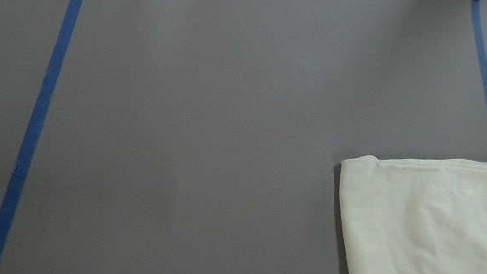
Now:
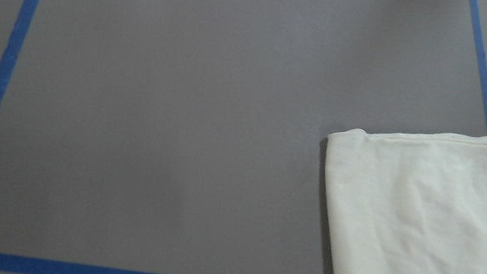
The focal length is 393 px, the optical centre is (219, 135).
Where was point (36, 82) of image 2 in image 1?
[68, 124]
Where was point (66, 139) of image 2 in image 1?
[97, 177]
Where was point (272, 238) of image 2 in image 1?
[292, 265]
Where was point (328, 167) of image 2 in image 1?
[342, 195]
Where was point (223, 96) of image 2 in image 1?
[240, 130]
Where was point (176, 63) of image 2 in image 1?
[195, 100]
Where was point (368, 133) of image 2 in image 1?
[379, 159]
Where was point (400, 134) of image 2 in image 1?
[410, 160]
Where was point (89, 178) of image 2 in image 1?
[119, 214]
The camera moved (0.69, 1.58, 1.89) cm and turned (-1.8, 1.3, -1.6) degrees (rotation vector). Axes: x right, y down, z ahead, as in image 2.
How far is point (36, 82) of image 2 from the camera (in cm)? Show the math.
Same point in image 1: (68, 124)
Lens distortion: small
Corrected for the turn = (68, 124) rotated by (1.8, -1.3, 1.6) degrees = (58, 107)
Parallax in y = 107 - 82 = 25 px
Pixels from centre = 107 - 135 = -28 px
Depth = (focal length * move down - pixels from centre * move ahead) / parallax = (393 * 1.58 - (-28) * 1.89) / 25 = (620.94 - (-52.92)) / 25 = 673.86 / 25 = 27.0 cm
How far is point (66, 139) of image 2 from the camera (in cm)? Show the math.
Same point in image 1: (97, 177)
Lens distortion: small
Corrected for the turn = (97, 177) rotated by (1.8, -1.3, 1.6) degrees = (87, 161)
Parallax in y = 161 - 139 = 22 px
Pixels from centre = 161 - 135 = 26 px
Depth = (focal length * move down - pixels from centre * move ahead) / parallax = (393 * 1.58 - 26 * 1.89) / 22 = (620.94 - 49.14) / 22 = 571.8 / 22 = 26.0 cm
